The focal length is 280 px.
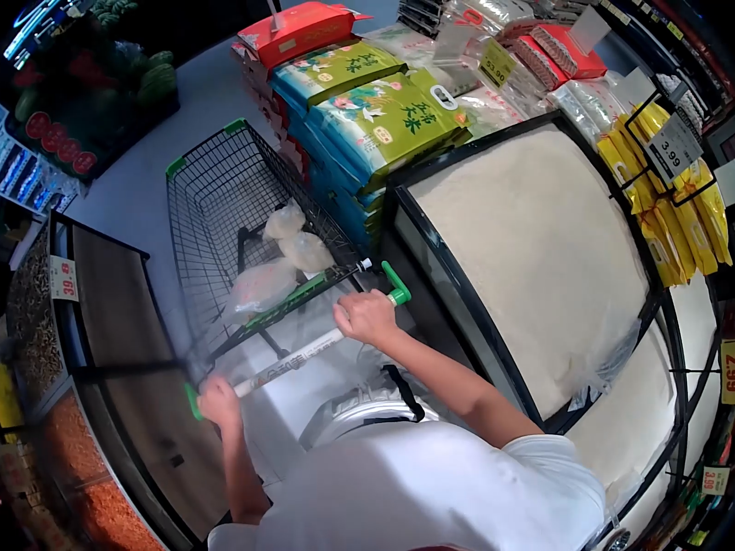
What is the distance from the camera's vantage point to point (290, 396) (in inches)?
55.77

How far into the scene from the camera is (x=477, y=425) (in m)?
0.380

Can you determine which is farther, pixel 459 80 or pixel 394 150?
pixel 459 80

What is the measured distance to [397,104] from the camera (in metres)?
0.633

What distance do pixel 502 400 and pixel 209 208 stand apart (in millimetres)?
1255

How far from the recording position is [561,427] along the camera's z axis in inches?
21.47

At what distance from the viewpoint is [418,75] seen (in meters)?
0.736

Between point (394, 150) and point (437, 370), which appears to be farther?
point (394, 150)

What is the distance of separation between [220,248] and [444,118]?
95.4 centimetres

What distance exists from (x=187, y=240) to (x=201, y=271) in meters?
0.120

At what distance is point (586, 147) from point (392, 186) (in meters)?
0.837

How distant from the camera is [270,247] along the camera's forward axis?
3.639ft

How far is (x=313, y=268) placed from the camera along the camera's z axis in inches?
42.31

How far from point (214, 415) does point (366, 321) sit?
1.183 ft

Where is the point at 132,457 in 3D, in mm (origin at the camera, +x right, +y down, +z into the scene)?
(-958, 739, 664)

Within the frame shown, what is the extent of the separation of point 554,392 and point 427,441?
2.023 feet

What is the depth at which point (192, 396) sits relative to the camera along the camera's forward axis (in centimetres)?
49.3

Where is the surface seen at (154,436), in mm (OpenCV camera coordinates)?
(-946, 708, 833)

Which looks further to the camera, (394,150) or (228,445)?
(394,150)

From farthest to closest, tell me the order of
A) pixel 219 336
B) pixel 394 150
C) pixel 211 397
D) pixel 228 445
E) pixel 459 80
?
pixel 459 80 > pixel 219 336 > pixel 394 150 > pixel 211 397 > pixel 228 445

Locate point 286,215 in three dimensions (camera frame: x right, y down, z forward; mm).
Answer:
(-287, -217, 974)

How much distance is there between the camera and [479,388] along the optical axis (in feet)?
1.229

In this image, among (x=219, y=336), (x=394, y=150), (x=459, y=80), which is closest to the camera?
(x=394, y=150)
